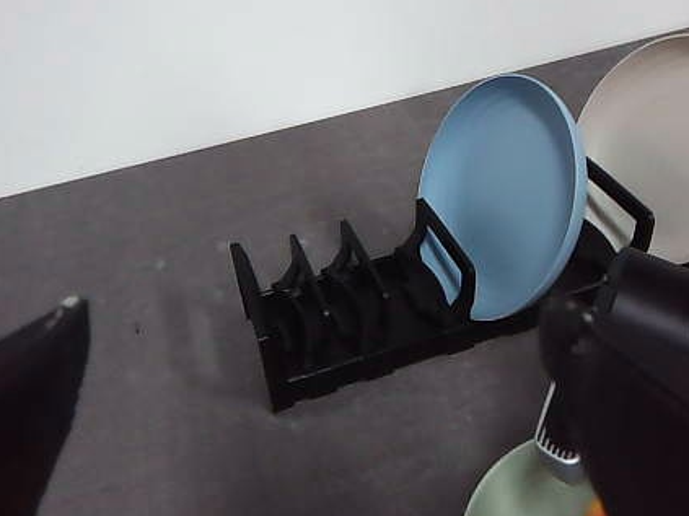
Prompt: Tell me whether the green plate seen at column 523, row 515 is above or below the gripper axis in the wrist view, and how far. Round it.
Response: Down by 30 cm

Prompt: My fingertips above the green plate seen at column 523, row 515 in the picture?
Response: Yes

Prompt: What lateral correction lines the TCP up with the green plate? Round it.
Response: Right by 13 cm

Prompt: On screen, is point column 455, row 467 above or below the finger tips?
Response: Below

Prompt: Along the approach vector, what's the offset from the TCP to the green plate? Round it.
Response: About 25 cm

